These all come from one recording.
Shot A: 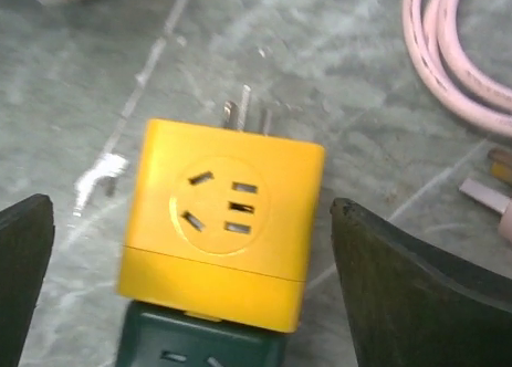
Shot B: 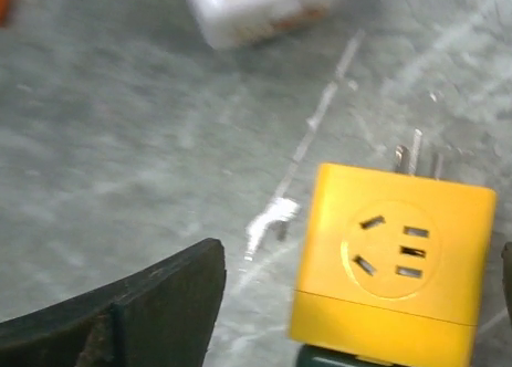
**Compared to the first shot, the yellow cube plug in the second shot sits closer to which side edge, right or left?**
right

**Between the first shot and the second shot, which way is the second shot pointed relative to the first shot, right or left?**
left

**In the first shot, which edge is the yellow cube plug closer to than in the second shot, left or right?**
left

